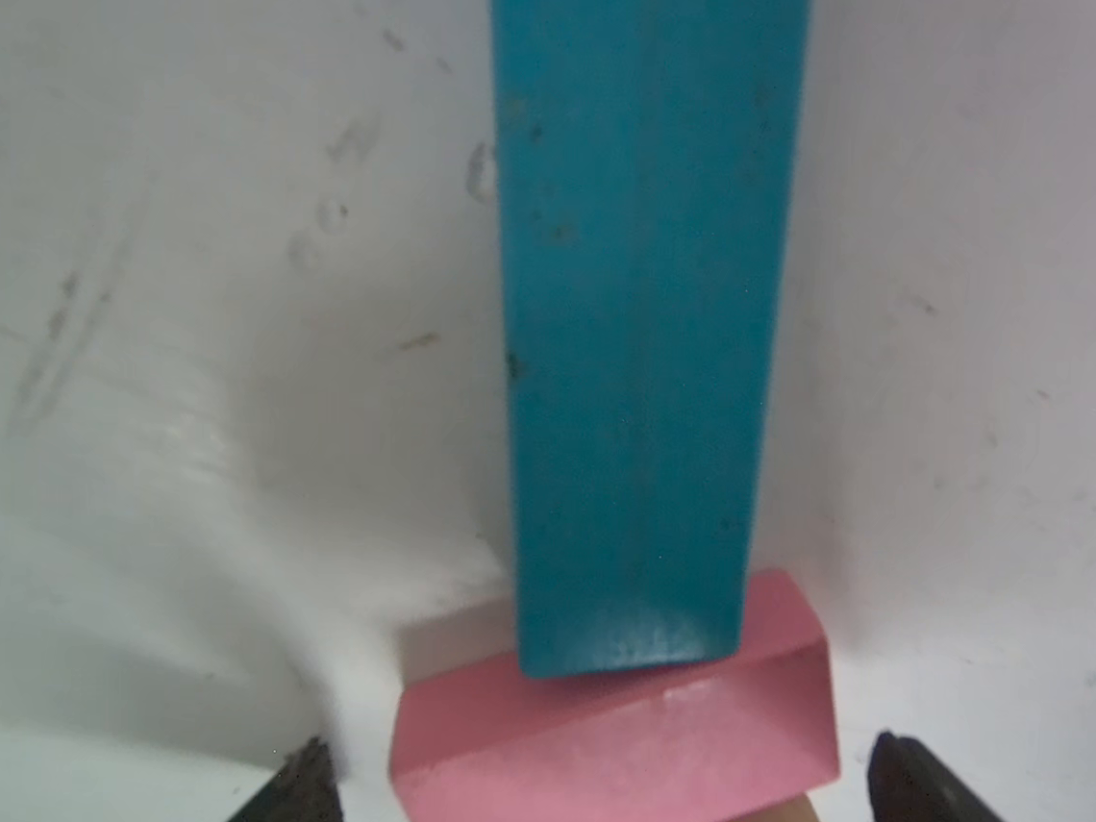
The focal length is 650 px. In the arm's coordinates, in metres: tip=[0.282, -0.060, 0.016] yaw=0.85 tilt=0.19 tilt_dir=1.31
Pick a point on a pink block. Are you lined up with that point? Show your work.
Pink block: at (545, 778)
Where the gripper would land: (617, 772)
Error right in the image ≈ -0.010 m
Error up in the image ≈ 0.007 m
Image right, in the arm's axes = (cos(yaw), sin(yaw)) = (cos(0.85), sin(0.85)) = (0.660, 0.751)
Image up, in the arm's axes = (-sin(yaw), cos(yaw)) = (-0.751, 0.660)
Move = error right · image right + error up · image up = -0.010 · (0.660, 0.751) + 0.007 · (-0.751, 0.660) = (-0.012, -0.003) m
Target = tip + move = (0.282, -0.060) + (-0.012, -0.003) = (0.270, -0.063) m
Length of the move = √((-0.012)² + (-0.003)²) = 0.012 m
Lined up (within 0.02 m)? 0.012 < 0.02, so yes
